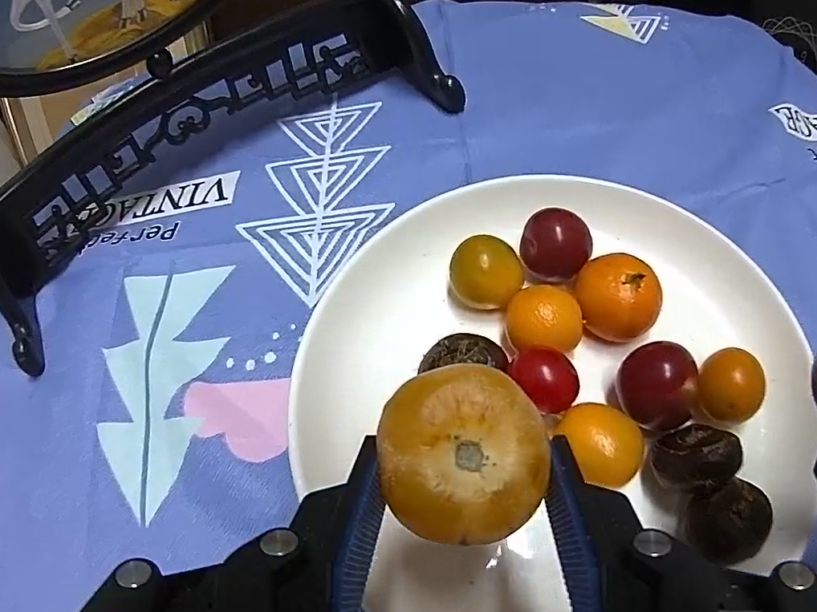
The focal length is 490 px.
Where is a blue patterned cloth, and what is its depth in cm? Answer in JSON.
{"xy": [147, 443], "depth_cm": 22.7}
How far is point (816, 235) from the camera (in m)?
0.282
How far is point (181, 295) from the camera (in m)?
0.273
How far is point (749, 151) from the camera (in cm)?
32.2
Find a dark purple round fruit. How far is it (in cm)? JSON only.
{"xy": [557, 237], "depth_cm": 23.7}
